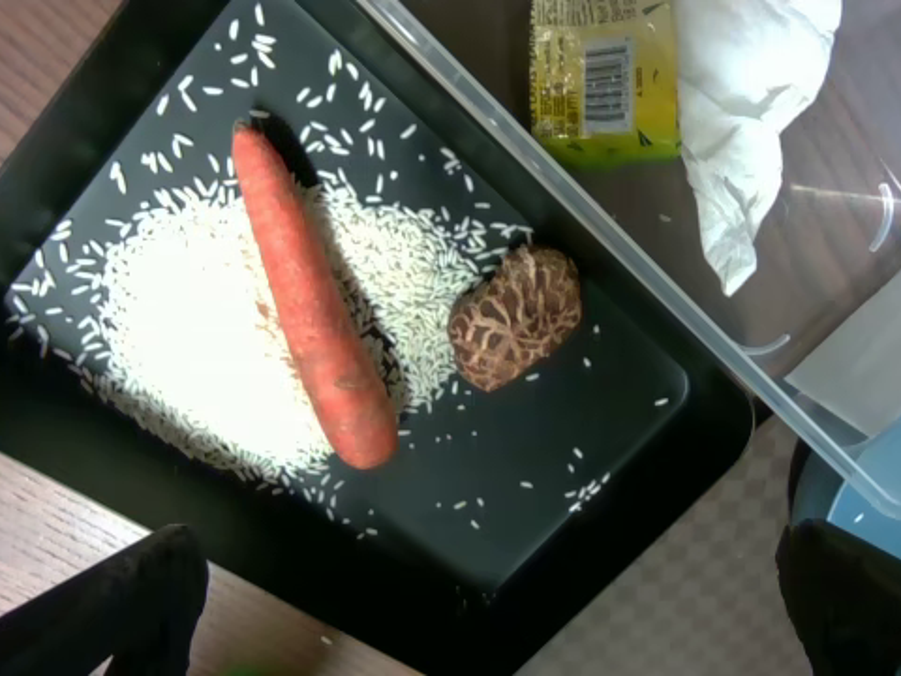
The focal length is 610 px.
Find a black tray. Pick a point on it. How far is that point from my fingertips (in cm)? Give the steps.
Where the fingertips would meet: pixel (487, 554), depth ~ 9.5 cm
Black tray: pixel (455, 594), depth ~ 30.8 cm
Forward = object depth - fingertip depth = 30.8 - 9.5 = 21.3 cm
Right of the fingertips ~ -1.9 cm
Down from the fingertips ~ 9.6 cm
Straight-line distance = sqrt(forward**2 + right**2 + down**2) = sqrt(21.3**2 + (-1.9)**2 + 9.6**2) = 23.4 cm
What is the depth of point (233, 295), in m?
0.239
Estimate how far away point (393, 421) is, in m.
0.247
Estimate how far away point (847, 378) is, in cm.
26.6
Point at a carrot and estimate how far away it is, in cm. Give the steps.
Position in the image: (342, 382)
Edges: (234, 134), (378, 464)
Apparent span = sqrt((378 - 234)**2 + (464 - 134)**2) = 360 px
True span ~ 13.3 cm
Distance from the camera = focal length * true span / apparent span = 610 * 13.3 / 360 = 22.5 cm
